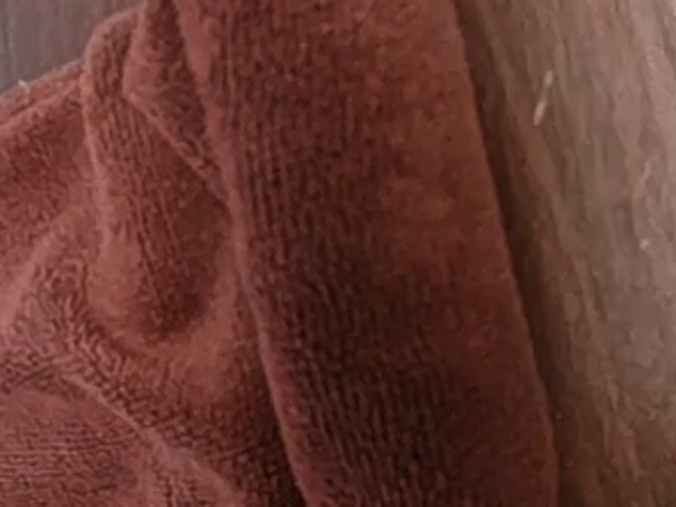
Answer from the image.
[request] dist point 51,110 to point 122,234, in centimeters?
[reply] 3.5
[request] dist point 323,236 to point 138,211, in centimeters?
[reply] 4.1
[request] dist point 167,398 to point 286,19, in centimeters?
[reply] 6.4
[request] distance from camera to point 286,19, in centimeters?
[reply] 9.3
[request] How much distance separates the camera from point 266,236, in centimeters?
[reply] 9.8
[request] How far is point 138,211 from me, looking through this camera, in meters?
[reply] 0.122
